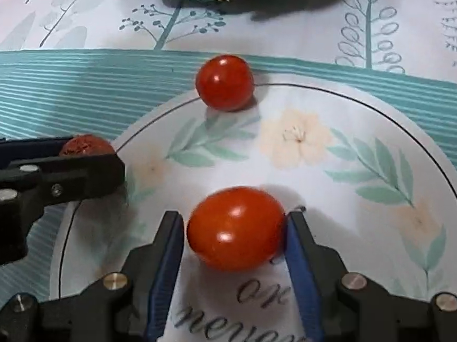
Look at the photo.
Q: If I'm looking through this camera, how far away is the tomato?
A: 0.106 m or so.
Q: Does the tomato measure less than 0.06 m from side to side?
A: yep
